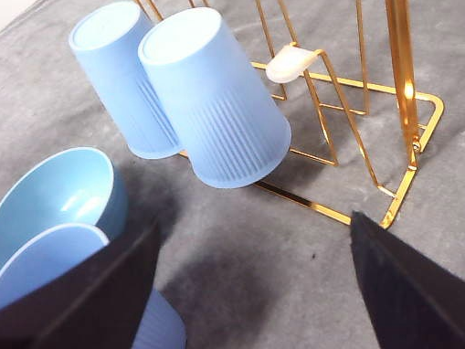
[INFO] forward gap from fingertips along the tool axis to the rack near (400,47) (cm): 12.2
[INFO] the bowl near (52,201) lateral side relative to the gripper: left
[INFO] fingertip-to-rack near (400,47) lateral offset (cm): right 8.0
[INFO] forward TCP travel left to the bowl near (52,201) (cm): 22.3
